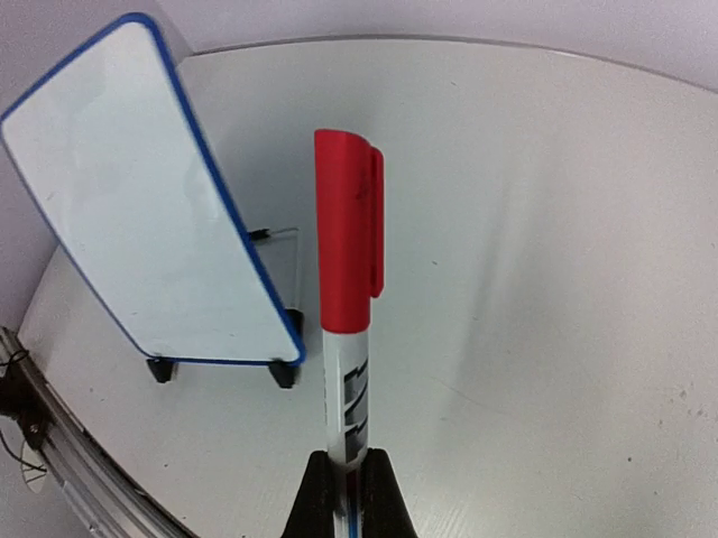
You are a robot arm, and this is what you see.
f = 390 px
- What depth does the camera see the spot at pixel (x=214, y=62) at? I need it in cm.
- 67.6 cm
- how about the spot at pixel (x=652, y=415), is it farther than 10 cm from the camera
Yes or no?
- Yes
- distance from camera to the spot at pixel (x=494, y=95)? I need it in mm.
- 420 mm
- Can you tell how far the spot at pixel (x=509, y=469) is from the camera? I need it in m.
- 0.266 m
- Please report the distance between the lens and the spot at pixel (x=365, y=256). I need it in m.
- 0.076 m
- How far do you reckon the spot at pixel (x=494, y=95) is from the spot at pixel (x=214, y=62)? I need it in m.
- 0.561 m
